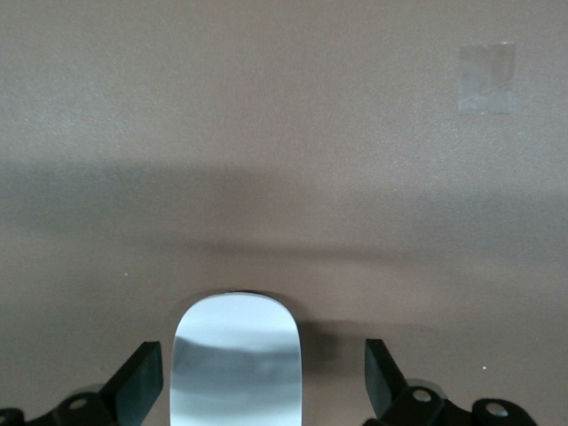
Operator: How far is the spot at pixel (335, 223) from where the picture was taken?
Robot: About 151 mm.
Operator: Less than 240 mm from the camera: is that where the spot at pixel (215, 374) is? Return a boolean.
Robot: True
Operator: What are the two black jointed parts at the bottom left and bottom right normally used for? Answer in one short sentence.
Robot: They are used to grip and hold objects.
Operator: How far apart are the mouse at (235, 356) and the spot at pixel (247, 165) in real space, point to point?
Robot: About 83 mm.
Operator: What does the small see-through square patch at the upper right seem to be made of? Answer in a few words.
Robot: Thin clear plastic, like tape
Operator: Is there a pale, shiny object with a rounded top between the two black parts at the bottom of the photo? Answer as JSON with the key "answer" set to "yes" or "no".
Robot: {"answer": "yes"}
